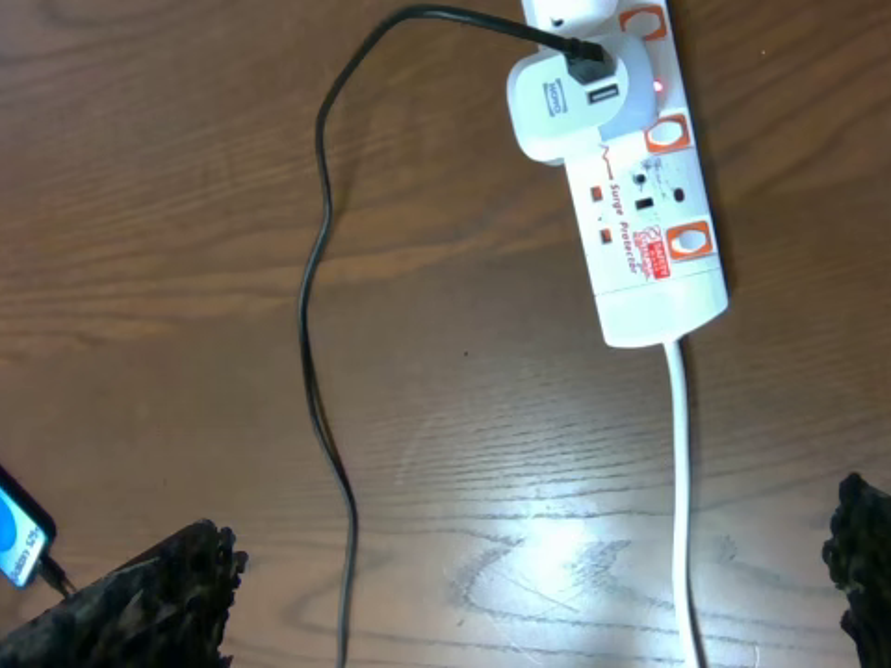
Move the jaws to point at the white adapter at x=561, y=99: how far each way? A rough figure will do. -> Shift 24 mm to the right and 54 mm up.
How far should the end effector advance along its axis to be level with the white adapter at x=561, y=99? A rough figure will do. -> Estimated 223 mm.
